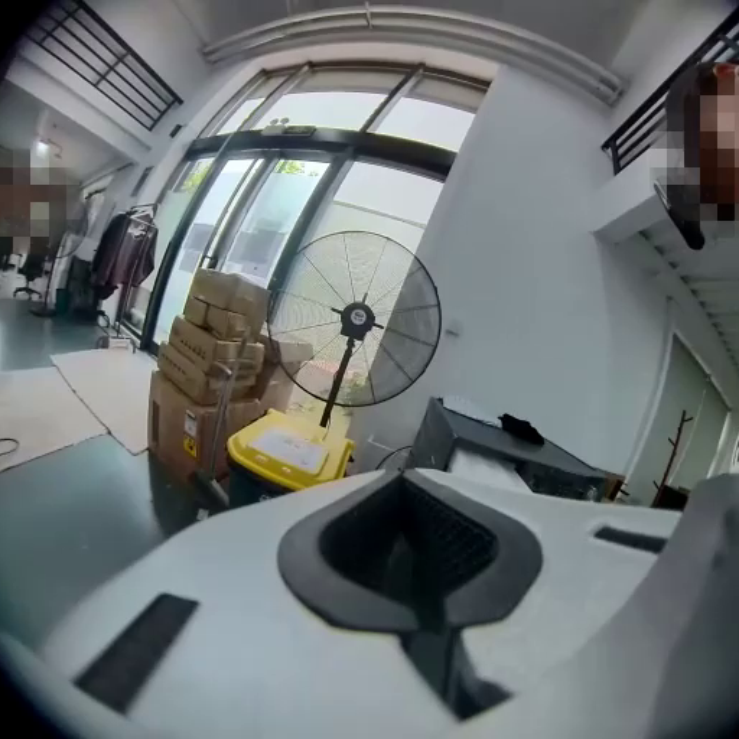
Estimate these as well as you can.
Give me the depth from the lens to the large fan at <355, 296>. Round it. Roughly 36 inches
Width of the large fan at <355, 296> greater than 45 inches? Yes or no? No
